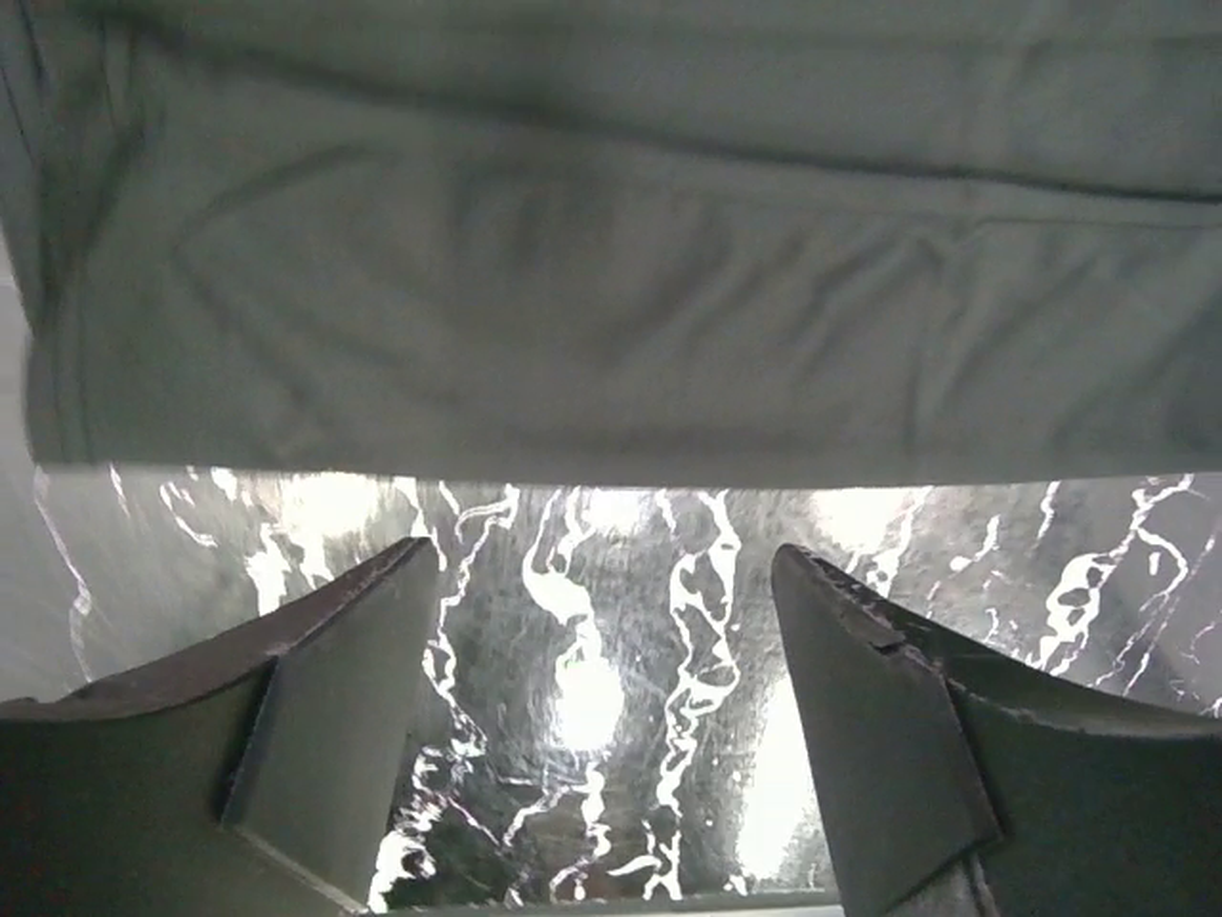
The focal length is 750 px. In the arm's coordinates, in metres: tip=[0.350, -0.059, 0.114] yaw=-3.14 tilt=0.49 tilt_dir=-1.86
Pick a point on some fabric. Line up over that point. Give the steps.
Fabric: at (760, 243)
Going straight down, the gripper lands at: (560, 404)
Offset right in the image ≈ 0.062 m
Offset up in the image ≈ 0.050 m
Image right, in the arm's axes = (cos(yaw), sin(yaw)) = (cos(-3.14), sin(-3.14)) = (-1.000, -0.002)
Image up, in the arm's axes = (-sin(yaw), cos(yaw)) = (0.002, -1.000)
Move = offset right × image right + offset up × image up = 0.062 × (-1.000, -0.002) + 0.050 × (0.002, -1.000) = (-0.062, -0.050) m
Target = tip + move = (0.350, -0.059) + (-0.062, -0.050) = (0.288, -0.109) m
Distance to move = √((-0.062)² + (-0.050)²) = 0.080 m
Lined up before moving (within 0.02 m)? 0.080 ≥ 0.02, so no
